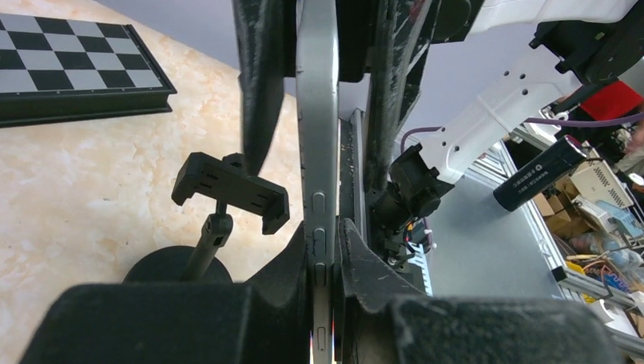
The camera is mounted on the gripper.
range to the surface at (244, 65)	10.8 cm
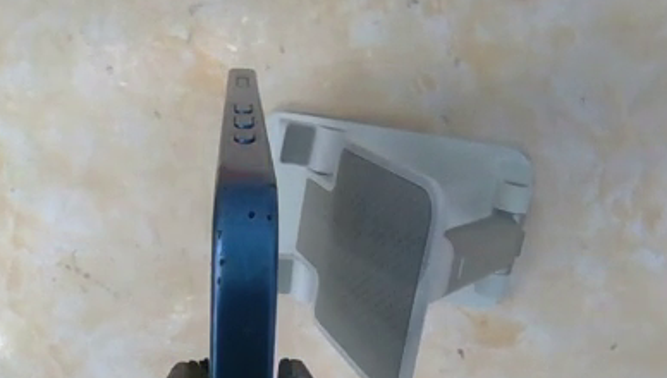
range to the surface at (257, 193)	9.2 cm
